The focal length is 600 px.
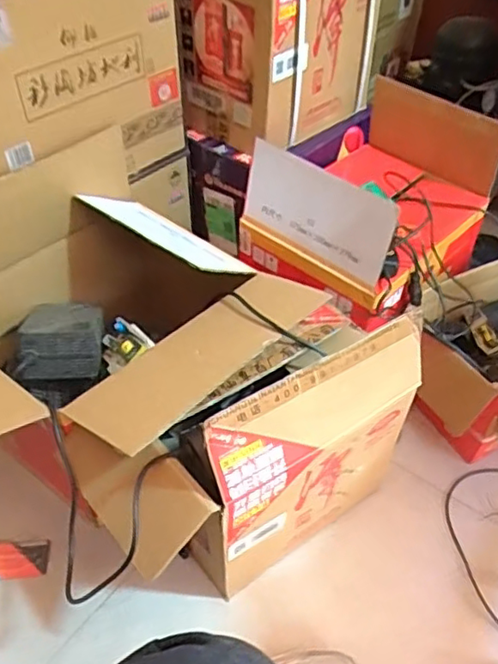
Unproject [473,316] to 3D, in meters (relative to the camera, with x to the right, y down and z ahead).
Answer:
(0.407, -0.027, 1.067)

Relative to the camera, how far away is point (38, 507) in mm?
943

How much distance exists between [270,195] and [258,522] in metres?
0.514

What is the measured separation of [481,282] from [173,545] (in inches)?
29.70

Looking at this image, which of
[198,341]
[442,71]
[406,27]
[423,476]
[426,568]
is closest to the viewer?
[198,341]

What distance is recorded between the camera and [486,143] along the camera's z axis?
1045 mm

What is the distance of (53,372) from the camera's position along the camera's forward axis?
2.802 feet

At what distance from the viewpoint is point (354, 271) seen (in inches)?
36.37

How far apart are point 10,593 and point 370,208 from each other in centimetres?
76.7

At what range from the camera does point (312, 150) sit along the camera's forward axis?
44.21 inches

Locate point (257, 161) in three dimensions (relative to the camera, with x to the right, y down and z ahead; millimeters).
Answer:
(15, -268, 978)

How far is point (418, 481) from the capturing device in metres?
0.982

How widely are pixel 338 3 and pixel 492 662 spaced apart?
1.043 meters

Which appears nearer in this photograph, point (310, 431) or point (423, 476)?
point (310, 431)

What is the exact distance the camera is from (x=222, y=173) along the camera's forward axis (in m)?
1.121

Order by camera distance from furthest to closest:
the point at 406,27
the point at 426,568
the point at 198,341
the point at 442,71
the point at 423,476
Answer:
the point at 406,27 → the point at 442,71 → the point at 423,476 → the point at 426,568 → the point at 198,341

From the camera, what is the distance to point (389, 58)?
169.9 cm

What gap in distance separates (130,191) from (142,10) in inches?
10.44

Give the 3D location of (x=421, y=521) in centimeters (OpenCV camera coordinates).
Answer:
(28.0, 30.9, 94.0)

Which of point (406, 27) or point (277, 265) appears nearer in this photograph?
point (277, 265)

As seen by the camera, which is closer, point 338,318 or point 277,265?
point 338,318

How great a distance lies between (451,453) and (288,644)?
43.1 cm

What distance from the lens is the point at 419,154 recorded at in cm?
114.0
